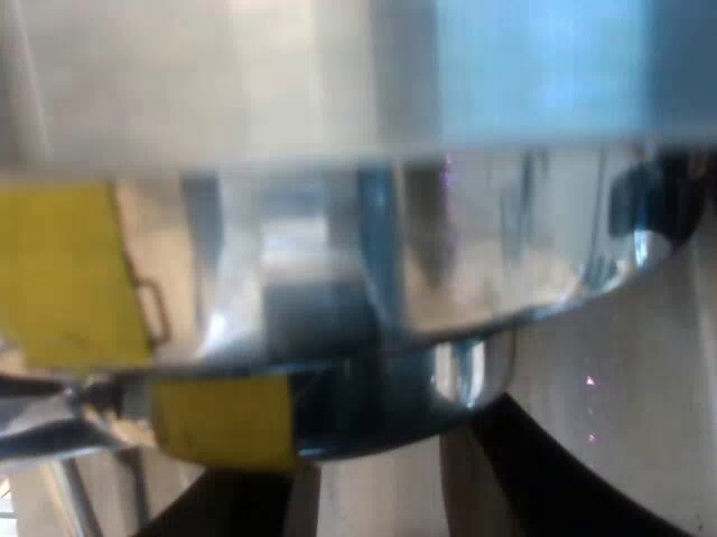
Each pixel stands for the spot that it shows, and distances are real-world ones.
Point 223,506 and point 517,417 are 3.9 cm apart.
Point 617,501 lies at roughly 7.0 cm from the camera.
The estimated depth of point 517,417 from the camera is 8.9 cm.
The distance from the camera to point 502,470 is 7.8 cm.
The distance separating point 501,469 and point 617,501 is roughly 1.3 cm.
The camera depth at point 501,470 is 7.8 cm.
